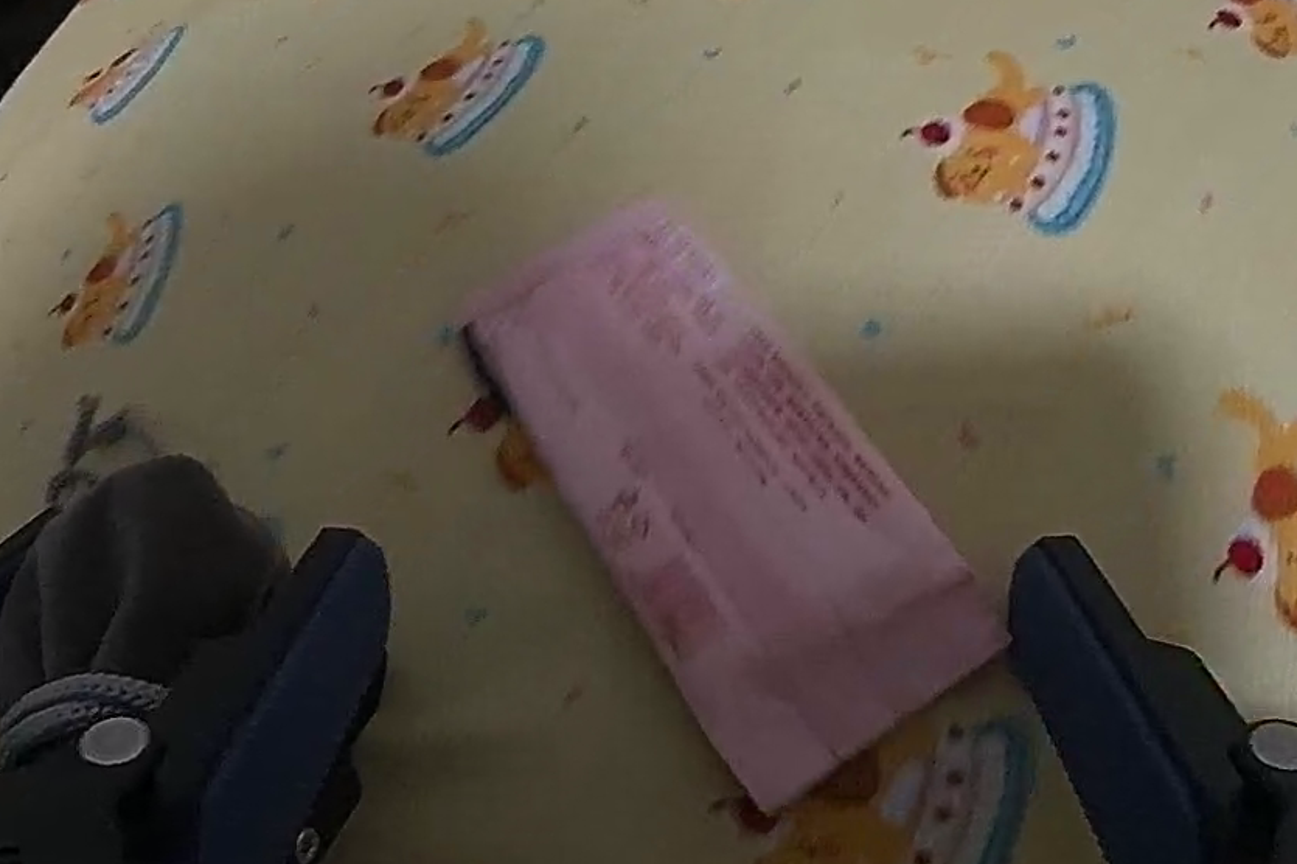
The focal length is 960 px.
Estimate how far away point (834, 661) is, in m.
0.12
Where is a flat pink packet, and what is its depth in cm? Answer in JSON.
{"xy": [738, 502], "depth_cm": 12.4}
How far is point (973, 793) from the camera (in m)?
0.10
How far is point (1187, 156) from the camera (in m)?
0.15
